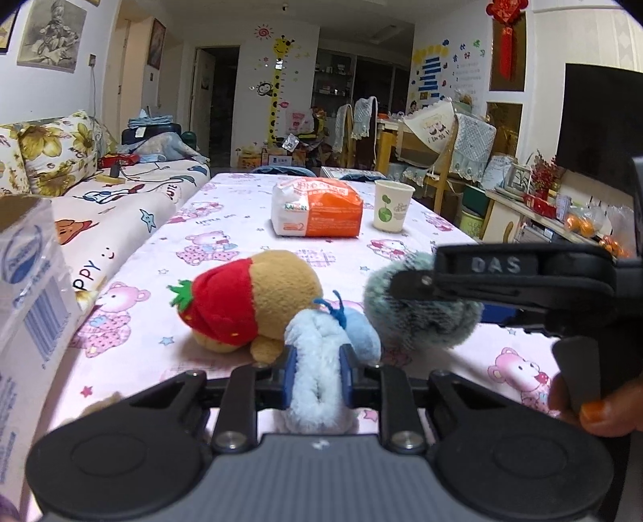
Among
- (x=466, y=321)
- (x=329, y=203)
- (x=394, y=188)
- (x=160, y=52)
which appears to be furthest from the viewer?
(x=160, y=52)

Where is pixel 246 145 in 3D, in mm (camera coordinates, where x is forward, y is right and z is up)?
(3063, -819, 1527)

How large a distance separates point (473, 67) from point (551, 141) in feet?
2.906

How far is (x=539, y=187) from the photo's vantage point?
1077 mm

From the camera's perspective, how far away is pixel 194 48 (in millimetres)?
2371

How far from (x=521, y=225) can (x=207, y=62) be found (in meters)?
3.682

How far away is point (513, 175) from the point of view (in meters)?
1.174

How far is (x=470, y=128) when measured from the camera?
1.267 m

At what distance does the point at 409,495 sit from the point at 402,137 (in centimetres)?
176.6

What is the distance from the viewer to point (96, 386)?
126mm

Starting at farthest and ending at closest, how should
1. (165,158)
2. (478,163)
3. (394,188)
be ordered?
(478,163) > (165,158) > (394,188)

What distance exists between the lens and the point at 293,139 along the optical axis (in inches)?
119.03

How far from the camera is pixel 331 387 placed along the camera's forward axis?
0.350 feet

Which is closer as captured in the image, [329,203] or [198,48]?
[329,203]

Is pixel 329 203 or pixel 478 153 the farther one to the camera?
pixel 478 153

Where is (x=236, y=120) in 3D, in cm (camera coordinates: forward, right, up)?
(291.8, -92.6, 180.5)

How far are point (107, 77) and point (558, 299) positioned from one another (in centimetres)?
253.3

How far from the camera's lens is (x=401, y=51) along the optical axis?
2.963 m

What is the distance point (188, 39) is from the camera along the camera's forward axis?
2235mm

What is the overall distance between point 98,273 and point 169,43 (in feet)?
10.583

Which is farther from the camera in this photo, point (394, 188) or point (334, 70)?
point (334, 70)

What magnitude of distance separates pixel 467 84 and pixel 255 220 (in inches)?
80.10

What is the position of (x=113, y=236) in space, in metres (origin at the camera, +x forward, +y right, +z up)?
(0.479, -0.399, 0.089)
